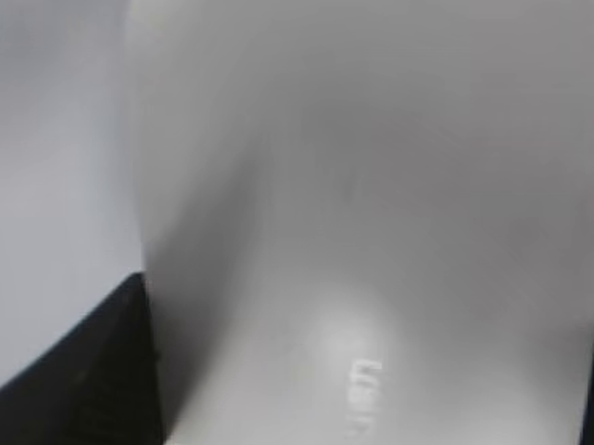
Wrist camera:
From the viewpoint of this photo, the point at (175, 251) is 10.5cm away.
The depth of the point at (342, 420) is 11.2cm.
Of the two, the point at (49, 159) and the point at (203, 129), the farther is the point at (49, 159).
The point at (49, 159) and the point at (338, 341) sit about 6.4cm from each other.
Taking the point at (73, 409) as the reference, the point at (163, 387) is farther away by 2.8cm.
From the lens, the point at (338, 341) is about 10.7cm away.
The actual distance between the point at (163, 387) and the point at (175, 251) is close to 2.1cm.
